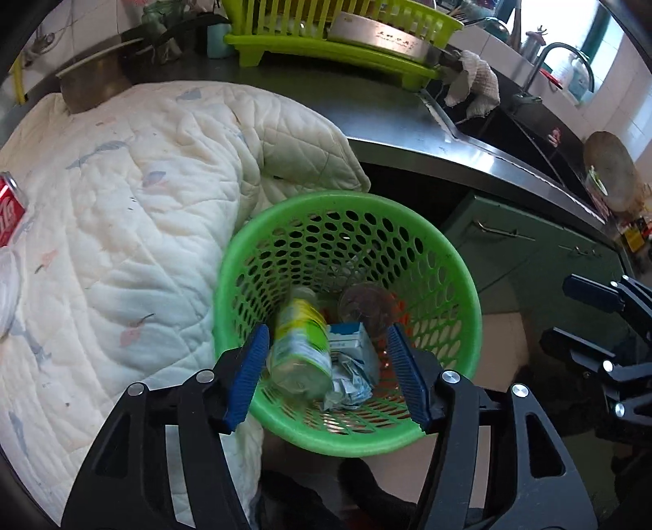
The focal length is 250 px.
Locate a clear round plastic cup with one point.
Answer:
[366, 305]

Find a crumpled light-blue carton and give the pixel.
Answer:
(350, 347)

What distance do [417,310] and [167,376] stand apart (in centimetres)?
30.4

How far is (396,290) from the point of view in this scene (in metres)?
0.36

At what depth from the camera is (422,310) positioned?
1.037 feet

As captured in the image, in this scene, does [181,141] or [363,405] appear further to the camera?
[363,405]

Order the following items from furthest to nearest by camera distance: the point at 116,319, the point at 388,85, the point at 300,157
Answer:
the point at 388,85
the point at 300,157
the point at 116,319

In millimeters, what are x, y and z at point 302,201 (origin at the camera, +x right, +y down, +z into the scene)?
(-27, -66, 261)

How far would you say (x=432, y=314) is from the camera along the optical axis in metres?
0.30

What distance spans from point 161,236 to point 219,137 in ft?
0.35

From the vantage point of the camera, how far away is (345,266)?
0.38 metres

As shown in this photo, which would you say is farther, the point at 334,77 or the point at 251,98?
the point at 334,77

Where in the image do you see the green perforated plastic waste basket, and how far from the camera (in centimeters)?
(346, 313), 35.6 centimeters

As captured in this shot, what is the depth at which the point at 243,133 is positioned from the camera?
20.5 centimetres

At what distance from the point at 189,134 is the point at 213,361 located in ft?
0.63

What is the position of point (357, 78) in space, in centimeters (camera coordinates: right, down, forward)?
(5.1, -31.6, 34.4)

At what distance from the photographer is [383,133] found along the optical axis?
25.8 centimetres

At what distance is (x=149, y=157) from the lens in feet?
0.55

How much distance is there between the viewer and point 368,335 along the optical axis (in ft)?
1.14

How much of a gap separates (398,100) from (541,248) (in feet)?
1.58

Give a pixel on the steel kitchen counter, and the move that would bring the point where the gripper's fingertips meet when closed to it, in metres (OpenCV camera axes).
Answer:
(391, 122), offset (0.081, -0.214, 0.147)
